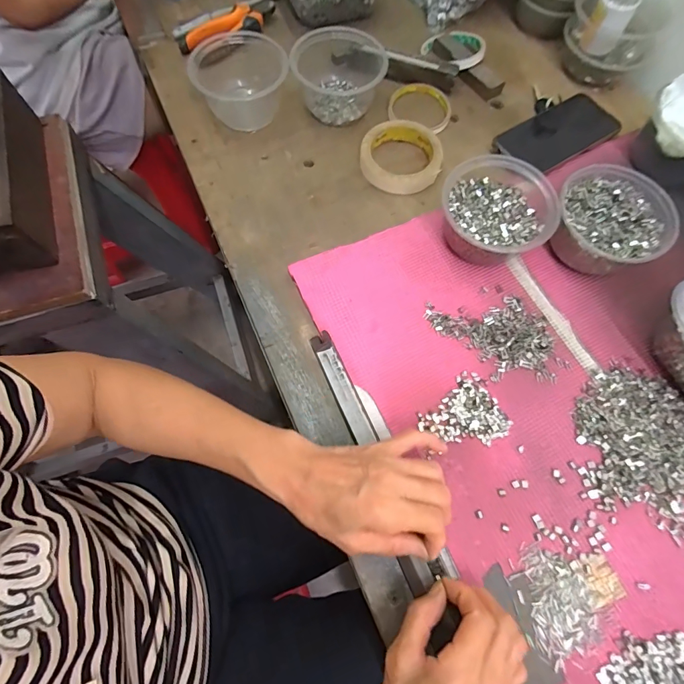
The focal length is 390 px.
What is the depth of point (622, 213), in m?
0.393
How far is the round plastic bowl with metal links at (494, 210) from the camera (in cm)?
42.3
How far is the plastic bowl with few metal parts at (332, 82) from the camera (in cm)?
50.5
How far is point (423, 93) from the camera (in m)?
0.530
